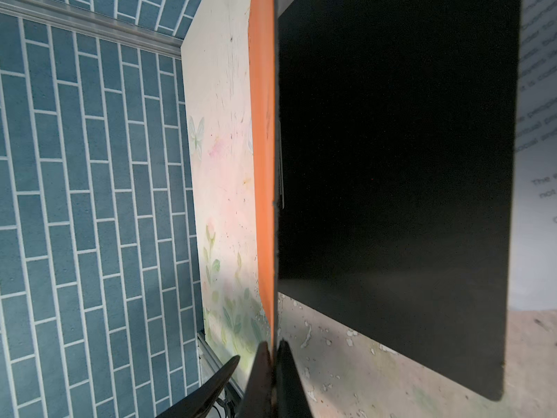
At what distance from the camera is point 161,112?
0.604m

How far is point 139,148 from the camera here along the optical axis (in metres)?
0.573

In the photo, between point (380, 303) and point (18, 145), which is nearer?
point (380, 303)

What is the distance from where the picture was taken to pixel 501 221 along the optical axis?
13.5 cm

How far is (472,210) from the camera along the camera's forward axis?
145mm

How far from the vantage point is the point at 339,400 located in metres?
0.241

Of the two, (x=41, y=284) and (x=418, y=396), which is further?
(x=41, y=284)

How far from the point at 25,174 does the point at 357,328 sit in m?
0.645

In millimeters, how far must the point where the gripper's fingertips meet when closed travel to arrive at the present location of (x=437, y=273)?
133

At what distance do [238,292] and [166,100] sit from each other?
50.2cm

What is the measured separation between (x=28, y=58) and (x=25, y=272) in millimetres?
399

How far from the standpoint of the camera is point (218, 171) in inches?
17.79

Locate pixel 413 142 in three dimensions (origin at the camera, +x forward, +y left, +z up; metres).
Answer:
(0.169, -0.094, 0.043)

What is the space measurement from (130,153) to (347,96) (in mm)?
551

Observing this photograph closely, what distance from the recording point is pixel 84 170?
50.6cm

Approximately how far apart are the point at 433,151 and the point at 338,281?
132mm

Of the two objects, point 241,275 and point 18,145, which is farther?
point 18,145

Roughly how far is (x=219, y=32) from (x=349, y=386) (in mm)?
504

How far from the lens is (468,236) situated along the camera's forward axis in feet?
0.483

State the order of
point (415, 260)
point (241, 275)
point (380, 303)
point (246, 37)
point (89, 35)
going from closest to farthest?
1. point (415, 260)
2. point (380, 303)
3. point (246, 37)
4. point (241, 275)
5. point (89, 35)

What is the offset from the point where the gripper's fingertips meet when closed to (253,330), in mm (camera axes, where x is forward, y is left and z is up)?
(291, 37, -136)

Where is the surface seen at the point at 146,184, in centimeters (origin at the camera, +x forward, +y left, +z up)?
(58.1, 33.5, 5.7)

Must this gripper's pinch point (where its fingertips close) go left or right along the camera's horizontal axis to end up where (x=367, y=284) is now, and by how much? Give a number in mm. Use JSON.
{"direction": "right", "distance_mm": 81}

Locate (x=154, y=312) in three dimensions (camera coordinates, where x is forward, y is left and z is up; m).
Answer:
(0.594, 0.326, -0.255)

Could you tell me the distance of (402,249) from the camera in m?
0.179

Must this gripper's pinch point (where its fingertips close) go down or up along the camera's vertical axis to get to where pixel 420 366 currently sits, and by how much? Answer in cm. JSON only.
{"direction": "down", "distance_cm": 5.6}

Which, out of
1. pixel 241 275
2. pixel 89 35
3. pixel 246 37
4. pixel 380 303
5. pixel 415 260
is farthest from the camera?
pixel 89 35
